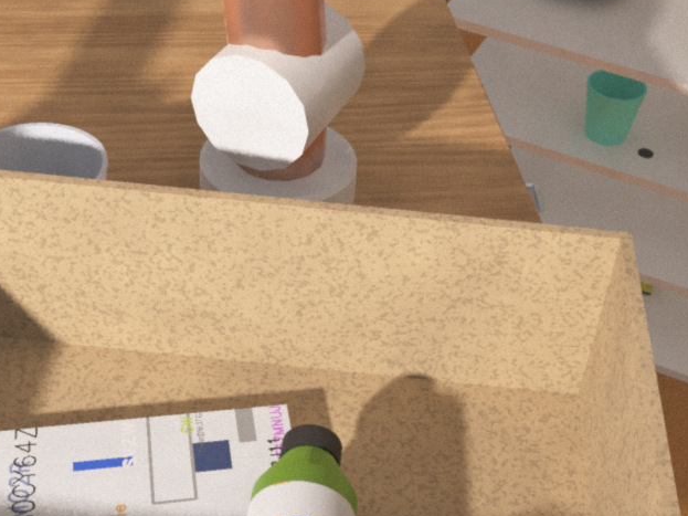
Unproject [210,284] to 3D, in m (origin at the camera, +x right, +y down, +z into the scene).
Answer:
(-0.073, 0.015, 0.639)

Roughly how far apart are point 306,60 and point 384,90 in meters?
0.219

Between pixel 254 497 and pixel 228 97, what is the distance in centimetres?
27.8

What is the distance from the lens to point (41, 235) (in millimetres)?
626

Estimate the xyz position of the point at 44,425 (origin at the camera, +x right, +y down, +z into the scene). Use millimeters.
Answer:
(-161, 90, 629)

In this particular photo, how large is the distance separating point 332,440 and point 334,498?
4.6cm

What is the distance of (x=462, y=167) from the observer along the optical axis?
2.762ft

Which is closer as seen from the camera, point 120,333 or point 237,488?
point 237,488

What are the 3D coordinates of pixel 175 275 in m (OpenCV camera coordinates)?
(-0.092, 0.010, 0.637)

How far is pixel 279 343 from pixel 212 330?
39 mm

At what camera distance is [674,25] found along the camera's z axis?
1.593 m

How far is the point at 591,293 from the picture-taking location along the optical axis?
2.034ft

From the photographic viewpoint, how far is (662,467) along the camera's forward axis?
0.479m

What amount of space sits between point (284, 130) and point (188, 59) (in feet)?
0.837

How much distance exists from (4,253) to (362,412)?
215 mm

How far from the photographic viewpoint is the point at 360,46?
75.2 cm

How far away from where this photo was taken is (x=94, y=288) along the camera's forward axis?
2.125 ft

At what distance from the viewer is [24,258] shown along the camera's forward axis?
2.091 feet

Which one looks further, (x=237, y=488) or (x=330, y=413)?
(x=330, y=413)

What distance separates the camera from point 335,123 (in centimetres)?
87.6
